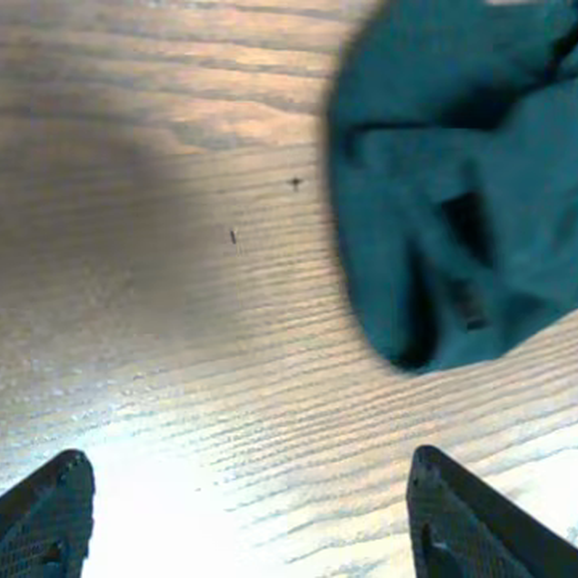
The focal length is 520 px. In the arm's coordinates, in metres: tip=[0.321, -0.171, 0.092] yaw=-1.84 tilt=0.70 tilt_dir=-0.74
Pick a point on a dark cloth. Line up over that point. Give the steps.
Dark cloth: at (537, 121)
Going straight down, the gripper lands at: (134, 422)
Gap right in the picture ≈ 0.198 m
Gap up in the picture ≈ 0.149 m
Picture right, in the arm's axes = (cos(yaw), sin(yaw)) = (cos(-1.84), sin(-1.84)) = (-0.266, -0.964)
Picture up, in the arm's axes = (-sin(yaw), cos(yaw)) = (0.964, -0.266)
Move = gap right × picture right + gap up × picture up = 0.198 × (-0.266, -0.964) + 0.149 × (0.964, -0.266) = (0.091, -0.231) m
Target = tip + move = (0.321, -0.171) + (0.091, -0.231) = (0.412, -0.402) m
Distance to move = √(0.091² + (-0.231)²) = 0.248 m
Lined up to begin with (within 0.02 m)? 0.248 ≥ 0.02, so no
